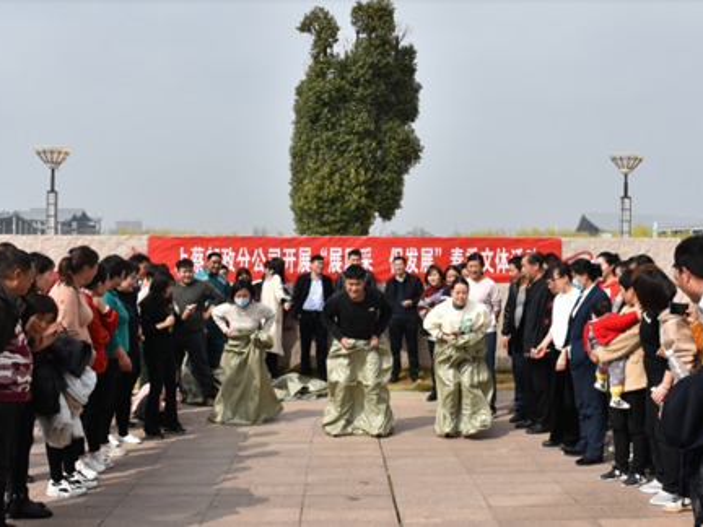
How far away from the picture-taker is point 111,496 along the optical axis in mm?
5609

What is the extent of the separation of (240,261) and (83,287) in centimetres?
622

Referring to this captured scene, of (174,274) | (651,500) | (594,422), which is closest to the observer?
(651,500)

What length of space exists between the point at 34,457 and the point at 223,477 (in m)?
1.83

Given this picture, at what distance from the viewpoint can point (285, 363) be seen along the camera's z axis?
1155 centimetres

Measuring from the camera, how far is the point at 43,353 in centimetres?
493

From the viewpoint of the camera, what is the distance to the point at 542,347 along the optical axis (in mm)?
7559

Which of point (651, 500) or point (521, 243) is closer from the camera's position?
point (651, 500)

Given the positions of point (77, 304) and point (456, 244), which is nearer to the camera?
point (77, 304)

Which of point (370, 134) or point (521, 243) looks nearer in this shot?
point (521, 243)

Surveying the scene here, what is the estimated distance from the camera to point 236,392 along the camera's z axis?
27.5 feet

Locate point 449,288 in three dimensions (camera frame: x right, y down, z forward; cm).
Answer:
(119, 30, 924)

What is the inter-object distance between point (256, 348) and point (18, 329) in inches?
158

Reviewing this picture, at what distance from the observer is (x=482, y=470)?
6.40 meters

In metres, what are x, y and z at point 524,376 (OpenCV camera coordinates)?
(1.84, 1.20, 8.14)

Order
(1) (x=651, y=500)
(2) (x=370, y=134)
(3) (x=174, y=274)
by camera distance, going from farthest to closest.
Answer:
(2) (x=370, y=134) > (3) (x=174, y=274) > (1) (x=651, y=500)

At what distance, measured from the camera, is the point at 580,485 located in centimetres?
593

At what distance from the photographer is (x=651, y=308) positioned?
490 centimetres

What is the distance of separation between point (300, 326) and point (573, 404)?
464 cm

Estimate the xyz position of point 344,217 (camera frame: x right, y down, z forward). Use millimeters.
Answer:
(-239, -1513, 24969)

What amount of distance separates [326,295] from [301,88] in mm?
17062

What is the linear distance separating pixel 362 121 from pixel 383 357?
17.9 metres

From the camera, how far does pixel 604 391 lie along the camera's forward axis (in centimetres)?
638
